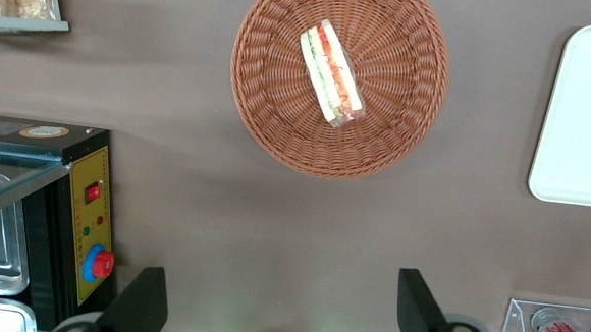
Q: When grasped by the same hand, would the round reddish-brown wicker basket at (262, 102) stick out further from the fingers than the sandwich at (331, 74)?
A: yes
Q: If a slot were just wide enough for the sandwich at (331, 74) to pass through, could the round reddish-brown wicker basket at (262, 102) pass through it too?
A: no
